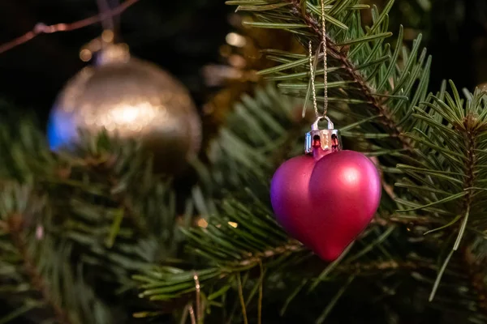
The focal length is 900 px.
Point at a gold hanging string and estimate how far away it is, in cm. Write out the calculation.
Location: (197, 296)
Endpoints: (196, 271), (199, 322)
Size in the image = √((199 - 196)² + (322 - 271)²) = 51 px
Real size ≈ 2.0 cm
Depth = focal length · real size / size in the image = 900 · 2.0 / 51 = 35.3 cm
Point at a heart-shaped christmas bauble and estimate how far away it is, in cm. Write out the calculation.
Location: (326, 199)
Endpoints: (277, 219), (379, 176)
Size in the image = √((379 - 277)² + (219 - 176)²) = 111 px
Real size ≈ 3.9 cm
Depth = focal length · real size / size in the image = 900 · 3.9 / 111 = 31.6 cm
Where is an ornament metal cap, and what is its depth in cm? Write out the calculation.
Location: (323, 137)
Endpoints: (306, 138), (339, 137)
Size in the image = √((339 - 306)² + (138 - 137)²) = 33 px
Real size ≈ 1.2 cm
Depth = focal length · real size / size in the image = 900 · 1.2 / 33 = 32.7 cm
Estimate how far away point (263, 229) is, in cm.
37.0
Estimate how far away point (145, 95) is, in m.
0.516
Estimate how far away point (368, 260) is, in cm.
38.0
